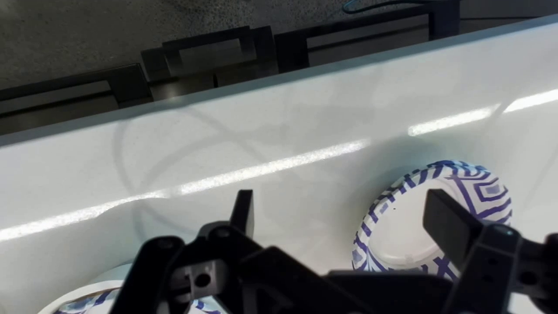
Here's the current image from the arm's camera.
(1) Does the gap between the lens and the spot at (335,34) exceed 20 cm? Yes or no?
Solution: Yes.
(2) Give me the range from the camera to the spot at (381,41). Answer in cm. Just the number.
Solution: 36.3
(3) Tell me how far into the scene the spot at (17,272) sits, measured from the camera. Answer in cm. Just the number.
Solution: 25.9
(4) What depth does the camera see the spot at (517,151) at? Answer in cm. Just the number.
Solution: 32.0
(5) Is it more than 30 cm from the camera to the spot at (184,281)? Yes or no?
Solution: No.
